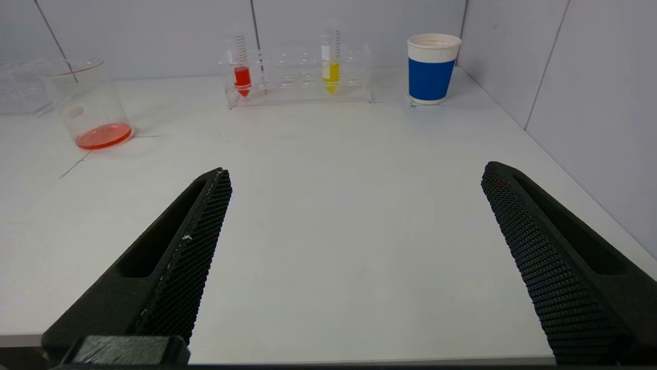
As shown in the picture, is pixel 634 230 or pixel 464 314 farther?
pixel 634 230

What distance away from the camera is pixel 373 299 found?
0.251m

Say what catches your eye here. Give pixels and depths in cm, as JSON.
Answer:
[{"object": "red tube", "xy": [241, 71], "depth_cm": 53.5}, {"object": "yellow tube", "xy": [333, 68], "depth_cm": 52.7}]

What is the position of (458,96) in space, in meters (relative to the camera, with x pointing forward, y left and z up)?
(0.553, -0.212, 0.154)

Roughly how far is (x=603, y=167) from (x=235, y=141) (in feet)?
1.386

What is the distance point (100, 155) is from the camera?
1.460ft

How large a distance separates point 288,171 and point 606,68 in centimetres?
33.5

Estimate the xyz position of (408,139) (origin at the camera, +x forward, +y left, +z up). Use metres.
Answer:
(0.446, -0.104, 0.067)

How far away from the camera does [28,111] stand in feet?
1.869

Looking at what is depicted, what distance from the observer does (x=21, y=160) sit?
1.454 feet

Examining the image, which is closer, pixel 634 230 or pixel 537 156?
pixel 634 230

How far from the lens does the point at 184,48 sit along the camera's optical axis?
66.5 cm

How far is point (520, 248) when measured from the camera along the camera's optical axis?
0.100 metres

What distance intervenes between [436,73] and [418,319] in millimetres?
378

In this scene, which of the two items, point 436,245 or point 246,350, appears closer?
point 246,350

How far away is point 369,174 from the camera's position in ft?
1.258

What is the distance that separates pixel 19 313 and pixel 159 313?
27.8 cm

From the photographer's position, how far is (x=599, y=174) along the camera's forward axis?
32.6 centimetres
